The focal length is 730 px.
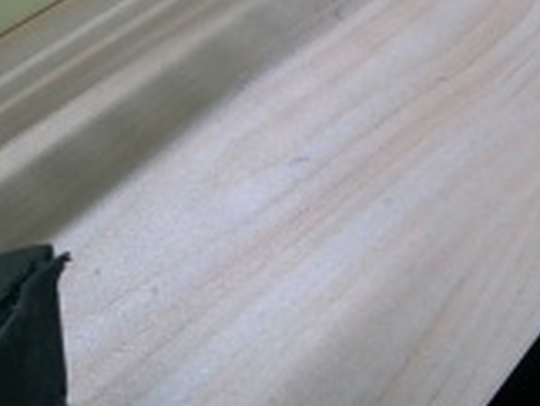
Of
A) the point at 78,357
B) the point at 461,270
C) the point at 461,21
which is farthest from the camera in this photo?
the point at 461,21

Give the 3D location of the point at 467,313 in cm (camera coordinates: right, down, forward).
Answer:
(3.8, 2.1, 14.0)

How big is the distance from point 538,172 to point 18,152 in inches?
4.35

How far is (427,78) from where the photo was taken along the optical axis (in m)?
0.172

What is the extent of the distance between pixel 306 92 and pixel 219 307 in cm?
5.6

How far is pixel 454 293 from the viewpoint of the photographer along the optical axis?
14.2cm

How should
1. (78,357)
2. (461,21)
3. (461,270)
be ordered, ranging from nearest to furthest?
1. (78,357)
2. (461,270)
3. (461,21)

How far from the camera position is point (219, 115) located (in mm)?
155

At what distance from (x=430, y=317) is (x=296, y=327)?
0.026 meters

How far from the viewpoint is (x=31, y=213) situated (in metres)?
0.135

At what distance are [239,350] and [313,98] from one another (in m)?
0.062

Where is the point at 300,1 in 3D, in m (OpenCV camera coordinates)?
(0.007, -0.049, 0.178)

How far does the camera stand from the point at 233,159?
149mm

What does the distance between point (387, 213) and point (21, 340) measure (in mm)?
87

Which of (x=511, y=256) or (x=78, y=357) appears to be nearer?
(x=78, y=357)

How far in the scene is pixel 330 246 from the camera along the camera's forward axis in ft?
0.467

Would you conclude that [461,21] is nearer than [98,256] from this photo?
No

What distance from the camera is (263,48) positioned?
167 mm

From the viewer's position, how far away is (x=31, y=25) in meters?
0.159

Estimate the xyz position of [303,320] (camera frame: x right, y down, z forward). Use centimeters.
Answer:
(0.6, 2.2, 13.3)

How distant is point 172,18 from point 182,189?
46 mm

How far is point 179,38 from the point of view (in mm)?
164

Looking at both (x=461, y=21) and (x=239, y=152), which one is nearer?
(x=239, y=152)
